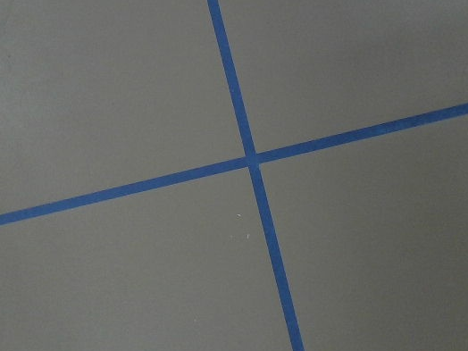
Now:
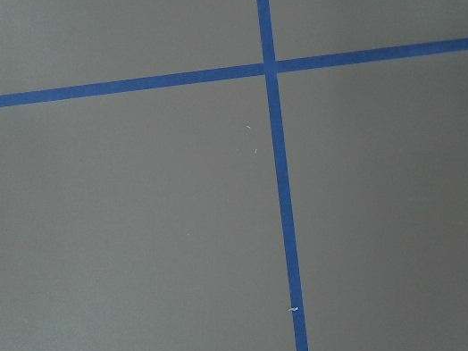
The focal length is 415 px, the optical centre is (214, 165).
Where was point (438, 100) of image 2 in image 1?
[410, 171]
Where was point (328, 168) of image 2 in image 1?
[317, 245]
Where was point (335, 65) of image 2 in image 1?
[310, 151]
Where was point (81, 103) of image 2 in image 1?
[87, 209]
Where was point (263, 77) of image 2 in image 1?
[246, 169]
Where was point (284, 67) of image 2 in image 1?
[264, 158]
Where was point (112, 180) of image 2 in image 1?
[121, 277]
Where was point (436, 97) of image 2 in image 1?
[407, 169]
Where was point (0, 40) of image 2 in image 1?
[12, 162]
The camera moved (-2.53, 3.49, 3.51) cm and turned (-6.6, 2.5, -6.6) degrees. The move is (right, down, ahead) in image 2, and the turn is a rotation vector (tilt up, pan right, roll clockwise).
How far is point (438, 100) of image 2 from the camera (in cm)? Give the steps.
In image 1: (410, 171)
Lens distortion: small
Without the rotation = (410, 171) rotated by (6.6, -2.5, 6.6) degrees = (389, 145)
Disparity in x = 389 - 438 = -49 px
Pixels from centre = 389 - 214 = 175 px
Depth = (focal length × move right - pixels from centre × move ahead) / disparity = (415 × (-2.53) - 175 × 3.51) / (-49) = (-1049.95 - 614.25) / (-49) = -1664.2 / (-49) = 34.0 cm
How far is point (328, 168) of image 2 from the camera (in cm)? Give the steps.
In image 1: (317, 245)
Lens distortion: small
Without the rotation = (317, 245) rotated by (6.6, -2.5, 6.6) degrees = (290, 206)
Disparity in x = 290 - 328 = -38 px
Pixels from centre = 290 - 214 = 76 px
Depth = (focal length × move right - pixels from centre × move ahead) / disparity = (415 × (-2.53) - 76 × 3.51) / (-38) = (-1049.95 - 266.76) / (-38) = -1316.71 / (-38) = 34.7 cm
